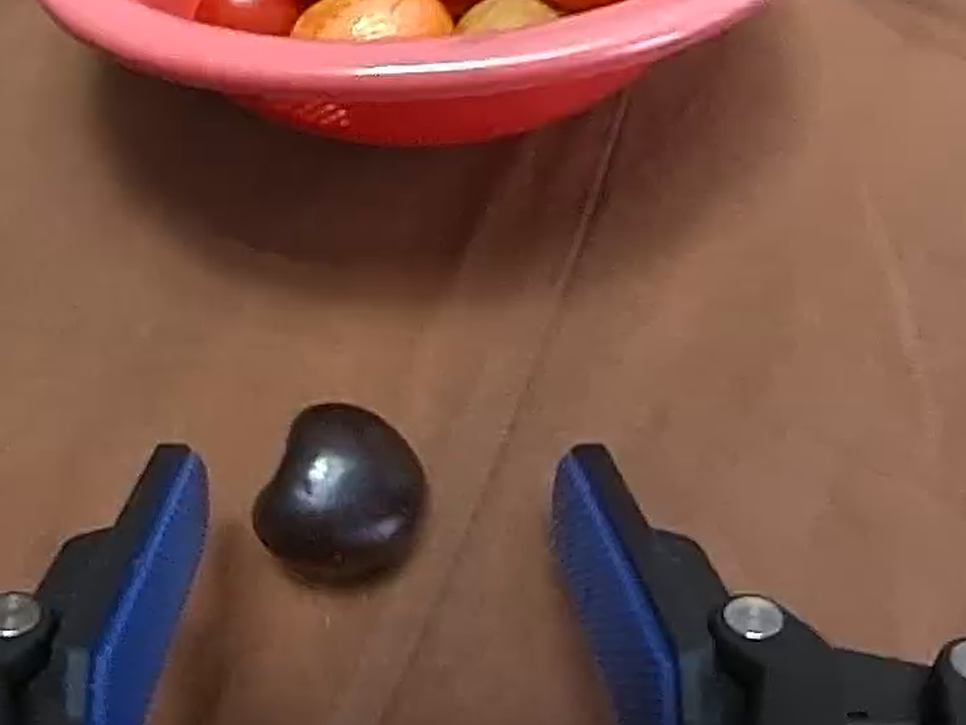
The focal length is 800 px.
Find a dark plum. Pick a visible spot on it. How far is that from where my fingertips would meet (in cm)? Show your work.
Where the fingertips would meet: pixel (382, 481), depth ≈ 12.9 cm
Dark plum: pixel (341, 506), depth ≈ 12.2 cm
Forward = object depth - fingertip depth = 12.2 - 12.9 = -0.7 cm
Right of the fingertips ≈ -0.7 cm
Down from the fingertips ≈ 0.2 cm
Straight-line distance = √(forward² + right² + down²) = √((-0.7)² + (-0.7)² + 0.2²) = 1.0 cm
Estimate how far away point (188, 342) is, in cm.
16.5
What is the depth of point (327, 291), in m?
0.17
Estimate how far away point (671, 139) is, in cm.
18.1
